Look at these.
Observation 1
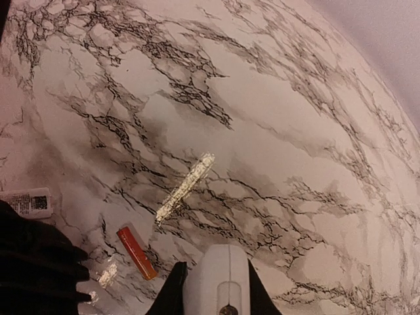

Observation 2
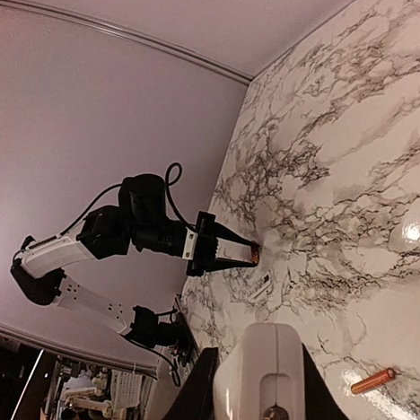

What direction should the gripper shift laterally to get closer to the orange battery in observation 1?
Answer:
Left
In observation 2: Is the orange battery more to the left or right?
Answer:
Right
